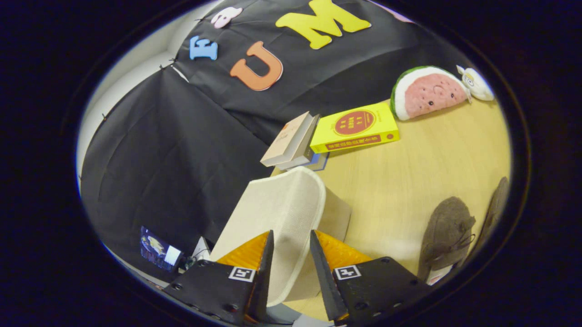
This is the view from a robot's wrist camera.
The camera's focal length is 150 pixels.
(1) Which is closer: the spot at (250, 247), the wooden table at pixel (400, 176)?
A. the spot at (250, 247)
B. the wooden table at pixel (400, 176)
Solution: A
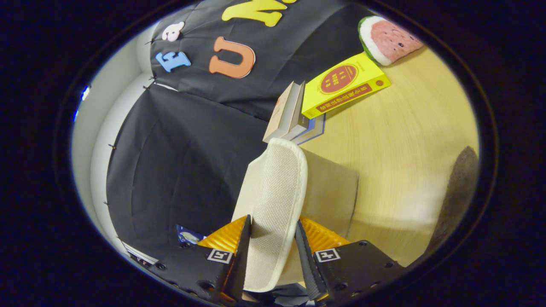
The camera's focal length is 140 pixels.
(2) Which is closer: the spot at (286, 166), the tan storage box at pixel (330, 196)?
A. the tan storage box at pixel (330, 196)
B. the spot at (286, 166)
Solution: B
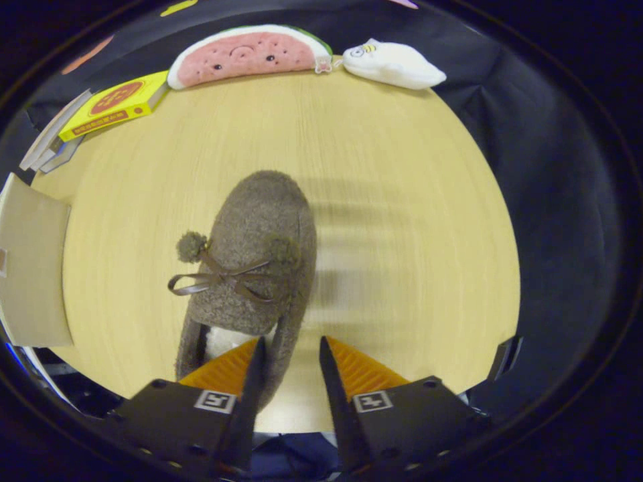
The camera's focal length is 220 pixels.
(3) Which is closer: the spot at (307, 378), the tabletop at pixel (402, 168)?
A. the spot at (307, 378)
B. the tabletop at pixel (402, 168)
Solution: A
